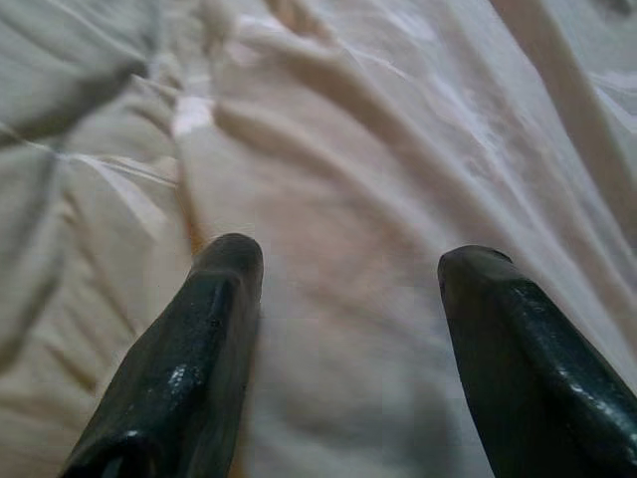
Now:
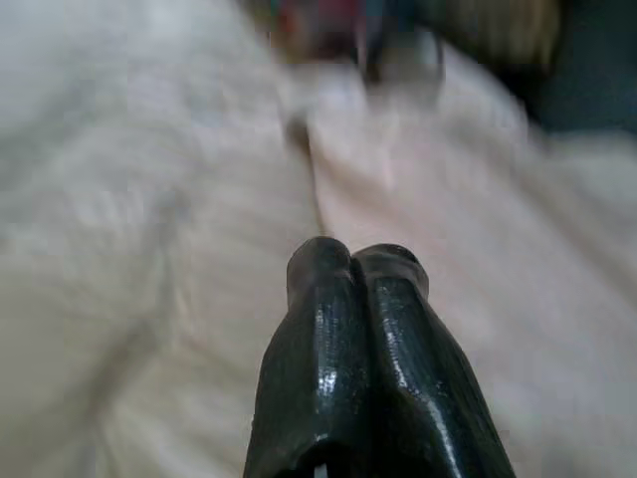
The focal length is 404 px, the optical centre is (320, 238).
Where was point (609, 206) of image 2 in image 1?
out of view
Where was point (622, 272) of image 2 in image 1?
out of view
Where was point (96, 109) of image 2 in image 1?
out of view
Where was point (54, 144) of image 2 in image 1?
out of view
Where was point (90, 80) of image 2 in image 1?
out of view
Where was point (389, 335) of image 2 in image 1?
on the gripper
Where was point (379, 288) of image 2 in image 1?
on the gripper
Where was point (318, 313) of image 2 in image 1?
on the gripper
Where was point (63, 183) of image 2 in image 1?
out of view
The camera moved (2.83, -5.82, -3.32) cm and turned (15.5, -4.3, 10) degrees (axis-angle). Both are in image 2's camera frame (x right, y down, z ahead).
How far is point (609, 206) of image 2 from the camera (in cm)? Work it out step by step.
In image 1: out of view, so can't triangulate
Depth: about 33.0 cm
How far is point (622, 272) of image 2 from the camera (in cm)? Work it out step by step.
In image 1: out of view, so can't triangulate
Depth: about 27.6 cm
